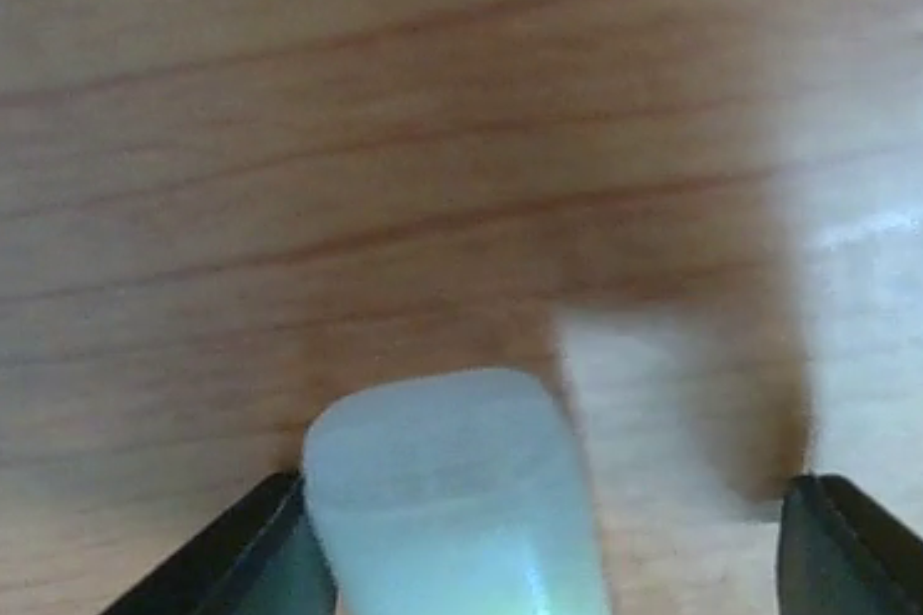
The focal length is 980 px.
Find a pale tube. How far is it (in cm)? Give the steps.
Location: (449, 499)
Endpoints: (352, 611), (599, 562)
Apparent size = √((599 - 352)² + (611 - 562)²) = 252 px
True size ≈ 2.2 cm
Distance from the camera = focal length · true size / apparent size = 980 · 2.2 / 252 = 8.6 cm
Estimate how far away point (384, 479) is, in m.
0.082
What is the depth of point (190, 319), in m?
0.083
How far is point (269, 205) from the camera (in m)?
0.079
